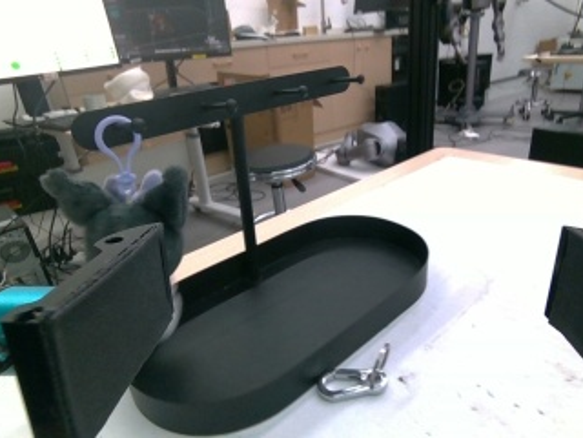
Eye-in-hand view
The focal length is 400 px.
What's the distance to the plush toy at (119, 212) from the camera position? A rough figure will do. Answer in a sentence.
Answer: Measured from the camera, the plush toy at (119, 212) is 12 inches away.
What's the depth to the surface at (447, 362)? A rough figure will do. Tell me briefly.
Answer: The surface at (447, 362) sits 11 inches from the camera.
How far back from the surface at (248, 196) is the surface at (10, 166) along the optical axis? A rough figure will do. Answer in a sentence.
Answer: Relative to the camera, the surface at (10, 166) is deeper than the surface at (248, 196) by 77 inches.
